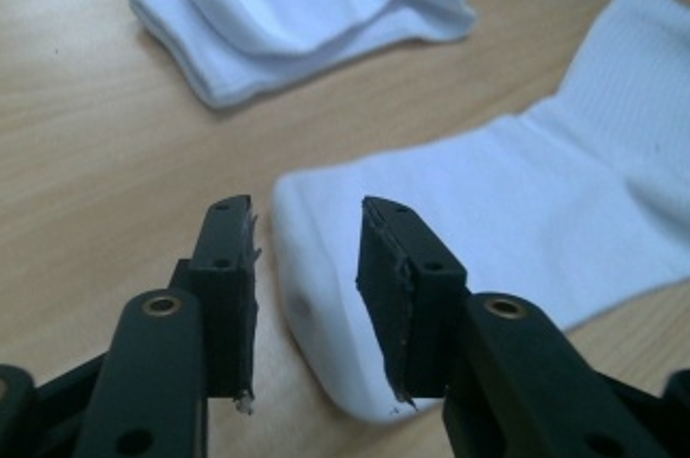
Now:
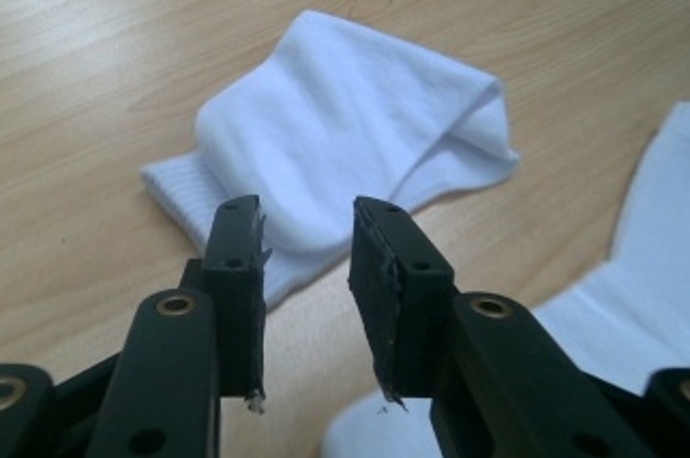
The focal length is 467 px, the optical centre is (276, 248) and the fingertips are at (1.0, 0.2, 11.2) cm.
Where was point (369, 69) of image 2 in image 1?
out of view
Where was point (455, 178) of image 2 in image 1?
[416, 27]
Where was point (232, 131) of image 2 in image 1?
out of view
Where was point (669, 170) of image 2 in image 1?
[617, 35]
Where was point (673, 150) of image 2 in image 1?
[622, 20]
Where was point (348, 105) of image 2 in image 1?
out of view
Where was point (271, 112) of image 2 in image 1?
out of view
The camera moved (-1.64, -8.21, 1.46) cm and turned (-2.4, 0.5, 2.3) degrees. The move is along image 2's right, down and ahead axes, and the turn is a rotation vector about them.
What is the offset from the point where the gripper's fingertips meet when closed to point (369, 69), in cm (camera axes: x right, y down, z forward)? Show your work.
Match in image 1: out of view, so can't triangulate
Depth by eye: about 19.0 cm
Right of the camera = (x - centre x) * depth / focal length = (369 - 276) * 19.0 / 467 = 3.8 cm
Down from the camera = (y - centre y) * depth / focal length = (69 - 248) * 19.0 / 467 = -7.3 cm
From the fingertips = (right, down, depth) - fingertips = (3.8, -7.3, 19.0) - (1.0, 0.2, 11.2) = (2.8, -7.5, 7.8) cm
If I closed now, would that point be between the fingertips? no
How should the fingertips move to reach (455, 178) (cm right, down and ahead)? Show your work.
Match in image 1: (416, 27)
Lens distortion: small
With the camera's turn undone = (416, 27) rotated by (2.4, -0.5, -2.3) degrees = (405, -2)
Shift in y = -2 - 178 = -180 px
Pixels from centre = -2 - 248 = -250 px
Depth = (focal length * move down - pixels from centre * move ahead) / shift = (467 * (-8.21) - (-250) * 1.46) / (-180) = (-3834.07 - (-365)) / (-180) = -3469.07 / (-180) = 19.3 cm
Right of the camera = (x - centre x) * depth / focal length = (455 - 276) * 19.3 / 467 = 7.4 cm
Down from the camera = (y - centre y) * depth / focal length = (178 - 248) * 19.3 / 467 = -2.9 cm
From the fingertips = (right, down, depth) - fingertips = (7.4, -2.9, 19.3) - (1.0, 0.2, 11.2) = (6.4, -3.1, 8.1) cm
If I closed now, would that point be between the fingertips? no
